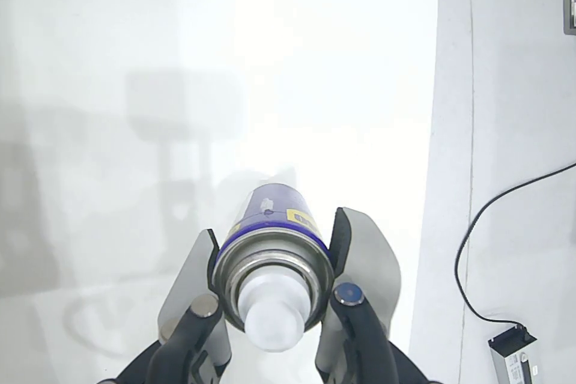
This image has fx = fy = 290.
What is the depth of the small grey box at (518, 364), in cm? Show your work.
Physical size ≈ 15.2 cm
Endpoints: (495, 370), (539, 359)
Size in pixels = √((539 − 495)² + (370 − 359)²) = 45 px
Depth = focal length × physical size / size in pixels = 290 × 15.2 / 45 = 98.0 cm
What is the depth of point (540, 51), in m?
0.796
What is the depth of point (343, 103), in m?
0.189
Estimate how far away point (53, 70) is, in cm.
16.7
